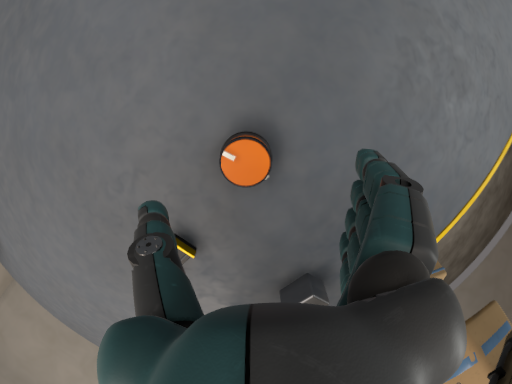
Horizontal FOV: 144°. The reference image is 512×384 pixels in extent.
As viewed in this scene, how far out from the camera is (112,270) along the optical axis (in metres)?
0.38

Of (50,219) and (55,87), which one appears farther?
(50,219)

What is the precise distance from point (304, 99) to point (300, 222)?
7.32 inches

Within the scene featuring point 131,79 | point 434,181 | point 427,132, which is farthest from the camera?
point 434,181

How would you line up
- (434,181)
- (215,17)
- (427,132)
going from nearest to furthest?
(215,17) < (427,132) < (434,181)

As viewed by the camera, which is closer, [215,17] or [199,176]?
[215,17]

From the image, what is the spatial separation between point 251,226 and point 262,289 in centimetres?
17.1

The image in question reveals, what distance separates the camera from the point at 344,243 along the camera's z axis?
0.579 ft

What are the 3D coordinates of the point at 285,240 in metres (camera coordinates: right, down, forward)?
(0.050, 0.082, 0.334)

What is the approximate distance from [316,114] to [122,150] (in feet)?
0.93

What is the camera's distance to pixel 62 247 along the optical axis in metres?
0.36

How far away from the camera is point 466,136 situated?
0.24m

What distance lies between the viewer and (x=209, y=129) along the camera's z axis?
25.1cm

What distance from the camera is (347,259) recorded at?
0.507ft

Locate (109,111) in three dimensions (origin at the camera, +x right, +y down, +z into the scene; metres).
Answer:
(-0.217, -0.119, 0.229)

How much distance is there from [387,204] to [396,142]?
26.6 centimetres

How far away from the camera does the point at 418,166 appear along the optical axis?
0.897 ft

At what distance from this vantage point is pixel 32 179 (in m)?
0.27

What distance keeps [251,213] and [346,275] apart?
0.19 meters

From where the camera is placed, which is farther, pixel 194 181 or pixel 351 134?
pixel 194 181

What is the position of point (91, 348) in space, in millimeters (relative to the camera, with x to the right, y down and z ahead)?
(-2083, 1982, 1403)

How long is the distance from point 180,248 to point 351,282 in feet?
1.00

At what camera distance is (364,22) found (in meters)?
0.18
